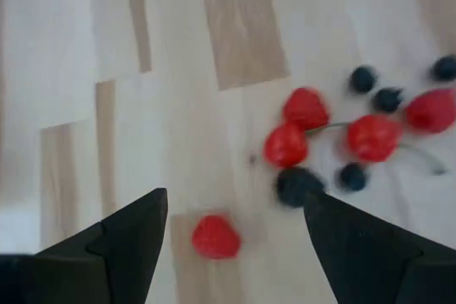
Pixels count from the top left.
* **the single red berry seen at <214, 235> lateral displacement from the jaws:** 0.9 cm left.
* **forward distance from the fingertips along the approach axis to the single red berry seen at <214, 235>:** 2.1 cm.
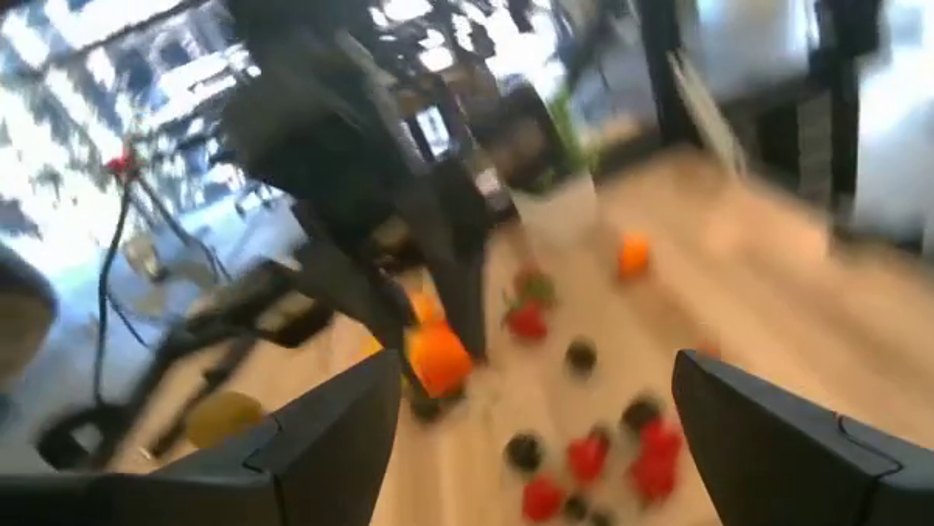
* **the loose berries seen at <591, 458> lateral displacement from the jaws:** 4.4 cm right.
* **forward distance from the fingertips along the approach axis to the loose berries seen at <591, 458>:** 15.1 cm.
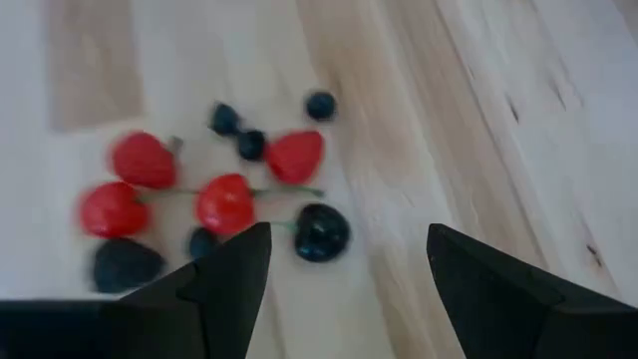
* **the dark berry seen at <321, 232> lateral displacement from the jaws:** 1.0 cm left.
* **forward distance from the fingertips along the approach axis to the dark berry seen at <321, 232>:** 1.6 cm.
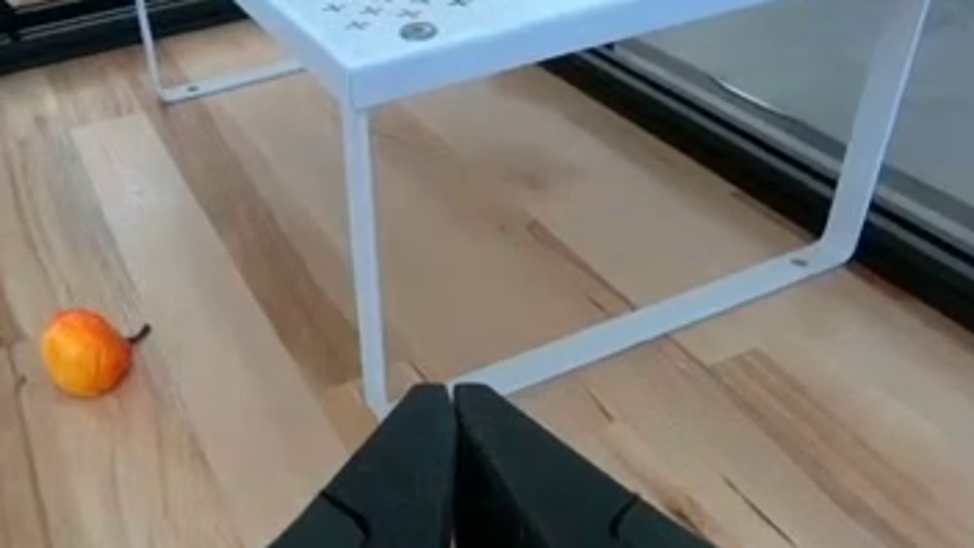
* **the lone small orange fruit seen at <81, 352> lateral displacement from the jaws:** 11.6 cm left.
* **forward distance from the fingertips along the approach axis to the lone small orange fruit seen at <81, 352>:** 19.7 cm.
